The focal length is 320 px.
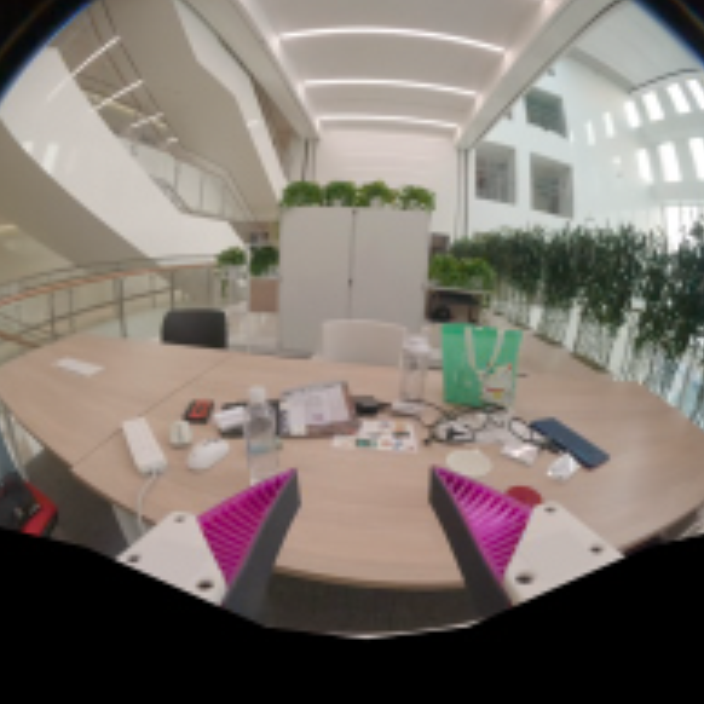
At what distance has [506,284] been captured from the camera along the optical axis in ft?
14.815

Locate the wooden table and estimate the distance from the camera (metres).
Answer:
[379, 528], 0.498 metres

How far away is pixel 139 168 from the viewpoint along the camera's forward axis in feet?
8.826

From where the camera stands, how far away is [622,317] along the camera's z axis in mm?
2190

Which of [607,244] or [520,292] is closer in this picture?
[607,244]

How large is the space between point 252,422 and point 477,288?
332.6cm

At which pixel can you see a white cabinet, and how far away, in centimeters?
[353, 266], 324.3 centimeters

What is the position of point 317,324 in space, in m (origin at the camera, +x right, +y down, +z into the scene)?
(-0.379, -0.297, 3.446)

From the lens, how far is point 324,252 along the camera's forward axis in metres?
3.219

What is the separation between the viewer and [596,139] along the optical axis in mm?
2775

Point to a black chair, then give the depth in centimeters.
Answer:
(194, 324), 177.0 centimeters

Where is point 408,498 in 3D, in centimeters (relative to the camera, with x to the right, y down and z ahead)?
(10.9, 29.4, 57.9)

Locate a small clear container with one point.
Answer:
[259, 419]

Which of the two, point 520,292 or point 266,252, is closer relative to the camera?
point 266,252

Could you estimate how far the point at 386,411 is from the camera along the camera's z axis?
3.135 feet

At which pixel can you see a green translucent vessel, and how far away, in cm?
(480, 361), 94.5 cm

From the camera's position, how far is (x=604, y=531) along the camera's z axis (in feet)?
1.285

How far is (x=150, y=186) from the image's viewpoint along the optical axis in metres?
3.006

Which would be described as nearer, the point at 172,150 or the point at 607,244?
the point at 607,244

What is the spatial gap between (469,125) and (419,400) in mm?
7202

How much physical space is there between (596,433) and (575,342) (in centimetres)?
276.2

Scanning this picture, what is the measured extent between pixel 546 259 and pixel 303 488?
4116 millimetres
